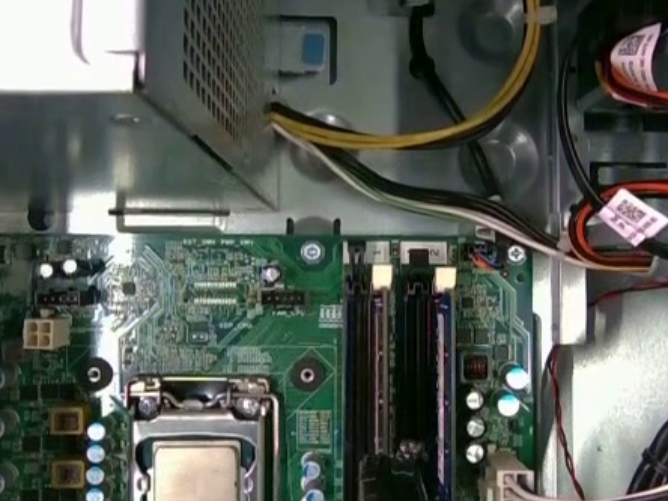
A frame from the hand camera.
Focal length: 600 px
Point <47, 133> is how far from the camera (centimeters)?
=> 9.6
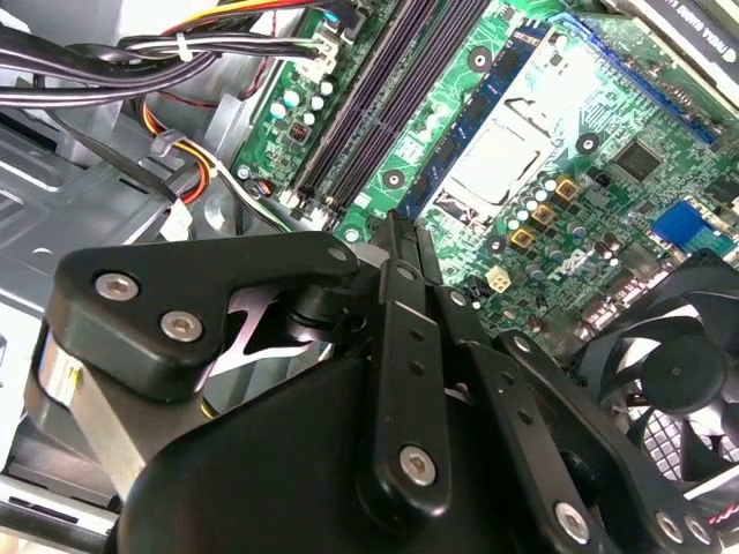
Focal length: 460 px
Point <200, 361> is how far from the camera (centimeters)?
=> 7.1
